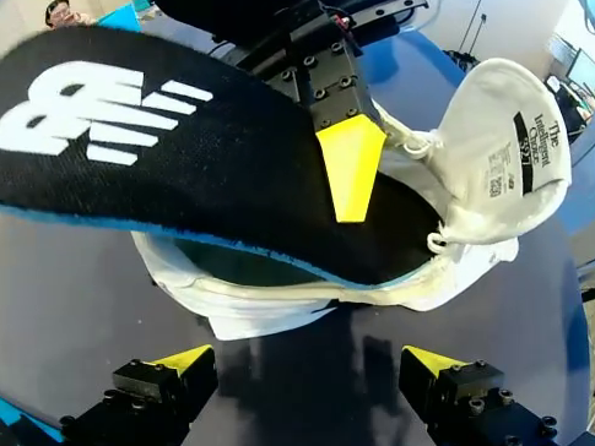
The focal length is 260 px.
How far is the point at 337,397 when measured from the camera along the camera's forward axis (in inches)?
6.02

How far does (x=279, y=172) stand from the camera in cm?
7.5

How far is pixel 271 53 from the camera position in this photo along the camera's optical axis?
110 millimetres

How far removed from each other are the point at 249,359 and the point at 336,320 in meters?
0.071

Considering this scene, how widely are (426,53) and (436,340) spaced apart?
0.488 metres

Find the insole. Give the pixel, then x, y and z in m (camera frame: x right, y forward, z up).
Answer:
(153,136), at (-0.032, 0.050, 0.020)

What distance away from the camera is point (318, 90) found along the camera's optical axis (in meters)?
0.096

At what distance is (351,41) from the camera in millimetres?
98

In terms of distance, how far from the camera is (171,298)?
0.619ft

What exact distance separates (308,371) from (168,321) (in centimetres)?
11.7

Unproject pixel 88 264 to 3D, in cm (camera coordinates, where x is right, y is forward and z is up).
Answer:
(-21.8, 20.4, -3.5)

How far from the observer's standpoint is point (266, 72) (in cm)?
11.4

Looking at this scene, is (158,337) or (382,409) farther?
(158,337)

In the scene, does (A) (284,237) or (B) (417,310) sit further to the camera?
(B) (417,310)

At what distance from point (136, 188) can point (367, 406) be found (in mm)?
192

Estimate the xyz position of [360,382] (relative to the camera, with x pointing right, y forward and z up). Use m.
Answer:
(0.045, 0.157, -0.114)

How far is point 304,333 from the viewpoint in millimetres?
175

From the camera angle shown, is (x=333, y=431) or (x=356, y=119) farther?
(x=333, y=431)
